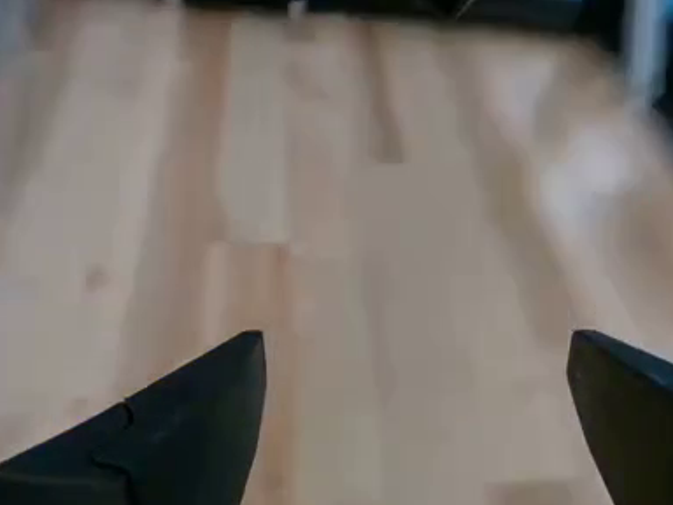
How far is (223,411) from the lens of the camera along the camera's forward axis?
8.3 centimetres

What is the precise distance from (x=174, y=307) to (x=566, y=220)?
0.873 feet

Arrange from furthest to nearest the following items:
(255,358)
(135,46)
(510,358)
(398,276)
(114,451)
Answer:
(135,46) → (398,276) → (510,358) → (255,358) → (114,451)

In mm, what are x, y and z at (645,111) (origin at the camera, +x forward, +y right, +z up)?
(508, 288, 131)

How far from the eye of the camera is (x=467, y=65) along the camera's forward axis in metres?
0.513

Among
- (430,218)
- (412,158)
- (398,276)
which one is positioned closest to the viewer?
(398,276)

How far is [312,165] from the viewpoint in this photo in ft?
1.277

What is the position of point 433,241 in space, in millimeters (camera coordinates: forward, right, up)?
(357, 62, 7)

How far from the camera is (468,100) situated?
472 millimetres

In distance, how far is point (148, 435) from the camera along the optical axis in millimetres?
67

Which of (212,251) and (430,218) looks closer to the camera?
(212,251)

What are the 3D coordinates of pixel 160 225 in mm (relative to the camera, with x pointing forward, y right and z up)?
(334, -101, 15)

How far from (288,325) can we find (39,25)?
1.094 feet

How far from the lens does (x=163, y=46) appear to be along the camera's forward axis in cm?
46.0

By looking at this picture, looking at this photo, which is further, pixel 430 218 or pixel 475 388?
pixel 430 218

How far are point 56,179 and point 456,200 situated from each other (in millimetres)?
250

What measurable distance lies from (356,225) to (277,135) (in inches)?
3.83

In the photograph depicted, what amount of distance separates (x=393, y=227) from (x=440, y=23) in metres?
0.298

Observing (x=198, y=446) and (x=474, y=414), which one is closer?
(x=198, y=446)

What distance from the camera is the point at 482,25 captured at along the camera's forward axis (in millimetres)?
571

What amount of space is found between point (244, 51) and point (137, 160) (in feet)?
0.515

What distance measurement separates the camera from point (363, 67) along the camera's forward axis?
0.483 metres

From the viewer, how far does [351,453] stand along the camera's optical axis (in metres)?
0.258
